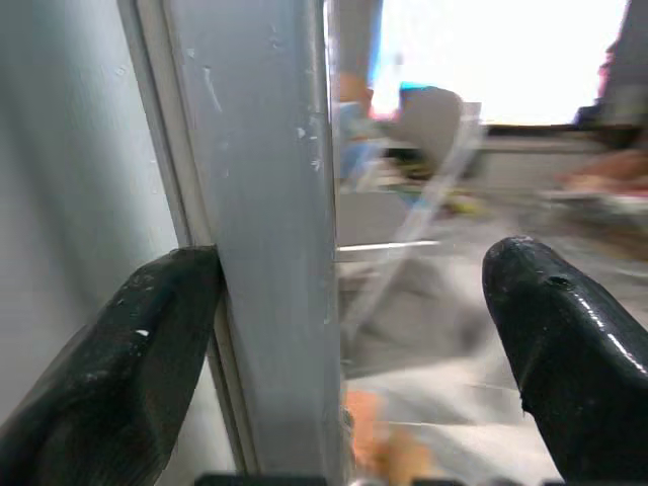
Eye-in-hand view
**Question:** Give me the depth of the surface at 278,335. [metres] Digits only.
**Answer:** 0.106

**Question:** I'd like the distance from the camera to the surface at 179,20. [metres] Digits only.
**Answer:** 0.076

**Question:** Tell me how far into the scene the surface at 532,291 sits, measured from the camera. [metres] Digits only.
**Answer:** 0.080

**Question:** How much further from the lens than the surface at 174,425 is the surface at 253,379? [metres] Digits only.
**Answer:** 0.039

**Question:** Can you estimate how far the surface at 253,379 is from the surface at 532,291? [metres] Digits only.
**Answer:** 0.072

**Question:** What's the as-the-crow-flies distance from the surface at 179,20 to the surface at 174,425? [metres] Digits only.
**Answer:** 0.073

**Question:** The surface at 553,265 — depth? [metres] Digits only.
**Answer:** 0.079

